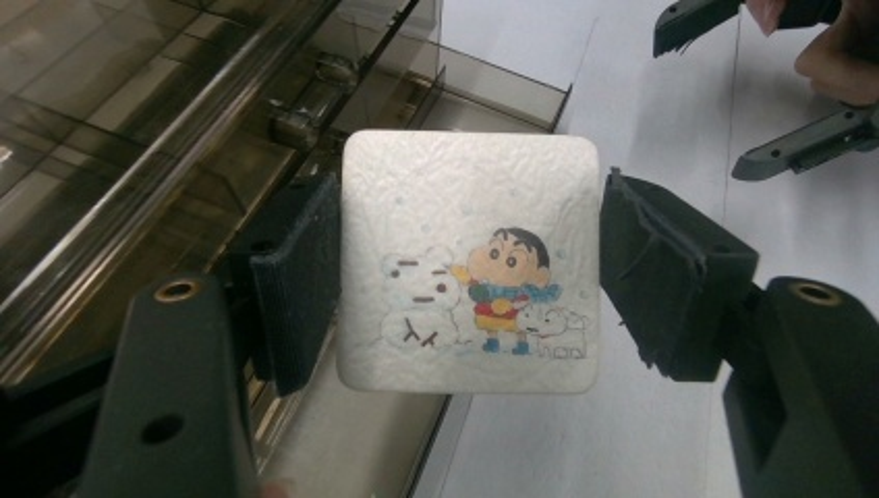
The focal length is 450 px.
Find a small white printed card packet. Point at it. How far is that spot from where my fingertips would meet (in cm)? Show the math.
Where the fingertips would meet: pixel (459, 229), depth ≈ 10.8 cm
Small white printed card packet: pixel (467, 306), depth ≈ 8.9 cm
Ahead = object depth - fingertip depth = 8.9 - 10.8 = -1.9 cm
Right of the fingertips ≈ 0.1 cm
Down from the fingertips ≈ 1.6 cm
Distance = √(ahead² + right² + down²) = √((-1.9)² + 0.1² + 1.6²) = 2.5 cm
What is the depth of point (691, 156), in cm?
25.2
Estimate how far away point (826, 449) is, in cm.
4.6
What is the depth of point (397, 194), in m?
0.091
